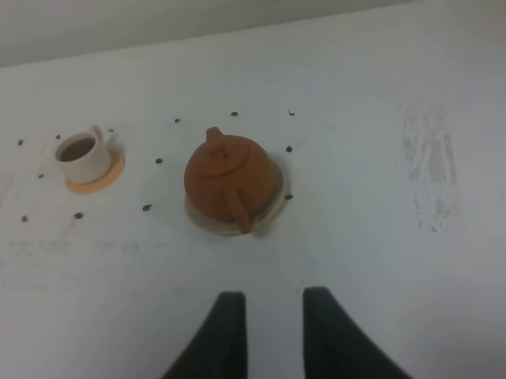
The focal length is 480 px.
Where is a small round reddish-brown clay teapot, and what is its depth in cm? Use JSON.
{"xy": [229, 181], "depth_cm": 43.1}
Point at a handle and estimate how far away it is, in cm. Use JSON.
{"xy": [239, 213], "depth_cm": 42.5}
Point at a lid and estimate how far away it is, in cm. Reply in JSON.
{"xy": [224, 153], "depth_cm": 44.5}
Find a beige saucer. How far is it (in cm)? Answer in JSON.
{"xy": [90, 187], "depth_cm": 56.0}
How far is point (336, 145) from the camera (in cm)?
51.3
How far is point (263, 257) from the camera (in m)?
0.443
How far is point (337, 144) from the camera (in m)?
0.514
